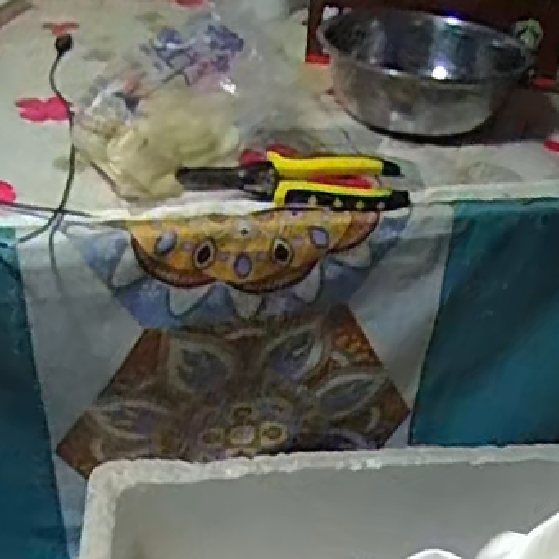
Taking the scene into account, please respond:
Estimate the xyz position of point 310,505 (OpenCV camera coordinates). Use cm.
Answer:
(2.8, 20.2, 80.3)

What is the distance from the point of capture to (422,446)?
2.701 feet

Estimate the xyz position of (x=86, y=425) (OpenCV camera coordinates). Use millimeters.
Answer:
(-157, 119, 752)

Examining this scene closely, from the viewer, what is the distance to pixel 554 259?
30.03 inches

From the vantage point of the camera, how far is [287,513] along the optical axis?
0.81 m

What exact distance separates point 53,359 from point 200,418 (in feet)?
0.47

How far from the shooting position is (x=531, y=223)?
0.74m

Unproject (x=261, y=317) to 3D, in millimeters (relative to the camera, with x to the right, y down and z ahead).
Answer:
(-13, 30, 712)

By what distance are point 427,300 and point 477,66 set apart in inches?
10.32

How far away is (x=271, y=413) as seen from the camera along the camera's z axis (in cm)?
79.2

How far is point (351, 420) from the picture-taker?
2.675ft

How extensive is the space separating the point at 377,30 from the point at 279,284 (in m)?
0.31

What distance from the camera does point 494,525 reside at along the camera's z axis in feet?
2.71

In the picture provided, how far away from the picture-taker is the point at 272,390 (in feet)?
2.55

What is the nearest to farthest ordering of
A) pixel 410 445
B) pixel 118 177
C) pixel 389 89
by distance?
pixel 118 177 → pixel 389 89 → pixel 410 445

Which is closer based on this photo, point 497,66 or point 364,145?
point 364,145

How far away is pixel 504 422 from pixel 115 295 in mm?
398

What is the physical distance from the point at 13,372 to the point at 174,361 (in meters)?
0.12

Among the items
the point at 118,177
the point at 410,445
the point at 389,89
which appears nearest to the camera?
the point at 118,177

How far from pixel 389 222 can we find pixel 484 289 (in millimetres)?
128

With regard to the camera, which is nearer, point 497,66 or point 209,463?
point 209,463

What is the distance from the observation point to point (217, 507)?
79.1cm

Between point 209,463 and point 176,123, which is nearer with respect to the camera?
point 176,123
